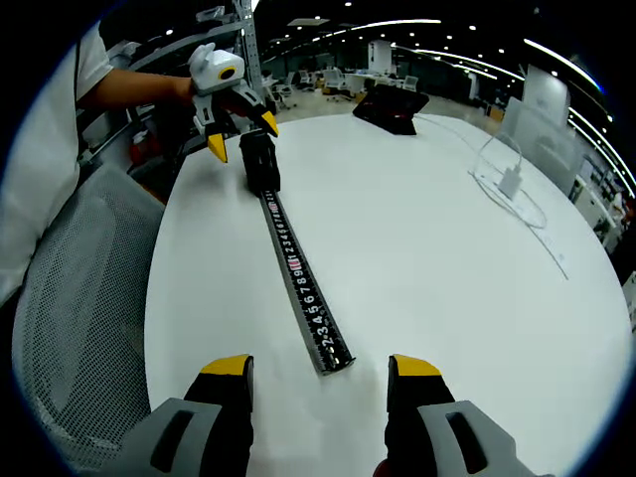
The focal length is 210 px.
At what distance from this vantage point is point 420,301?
0.179m

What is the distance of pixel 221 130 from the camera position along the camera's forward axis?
0.257 meters

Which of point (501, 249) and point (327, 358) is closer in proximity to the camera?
point (327, 358)

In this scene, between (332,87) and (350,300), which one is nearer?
(350,300)

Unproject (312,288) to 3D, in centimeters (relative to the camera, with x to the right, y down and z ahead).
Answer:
(-0.8, 3.1, 18.0)

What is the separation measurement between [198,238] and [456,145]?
62.2cm

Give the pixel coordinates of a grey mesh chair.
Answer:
[90, 299]

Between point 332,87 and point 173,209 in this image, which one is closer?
point 173,209

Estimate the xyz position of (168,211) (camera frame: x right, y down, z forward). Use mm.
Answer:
(-273, -74, 298)

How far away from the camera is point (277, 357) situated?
0.154 m

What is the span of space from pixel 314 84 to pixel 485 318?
5.467 meters

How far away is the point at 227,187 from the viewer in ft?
1.047

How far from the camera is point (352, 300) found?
0.184 metres

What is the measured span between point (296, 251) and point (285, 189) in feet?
0.429

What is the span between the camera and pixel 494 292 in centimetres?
17.6

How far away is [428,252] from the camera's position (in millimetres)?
214

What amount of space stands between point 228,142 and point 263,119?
27.8cm

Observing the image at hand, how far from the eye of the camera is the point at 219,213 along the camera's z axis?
0.275 m
